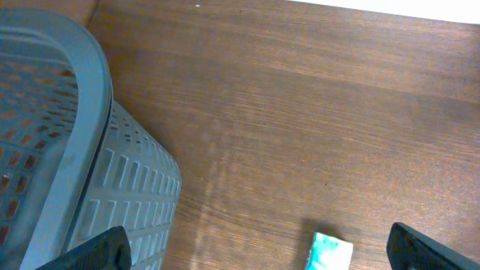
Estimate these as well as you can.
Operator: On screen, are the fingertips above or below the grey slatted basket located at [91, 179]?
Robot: below
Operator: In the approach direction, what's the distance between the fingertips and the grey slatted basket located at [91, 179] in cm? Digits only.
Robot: 5.8
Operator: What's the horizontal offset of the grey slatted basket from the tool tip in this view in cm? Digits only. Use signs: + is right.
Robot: -9.9
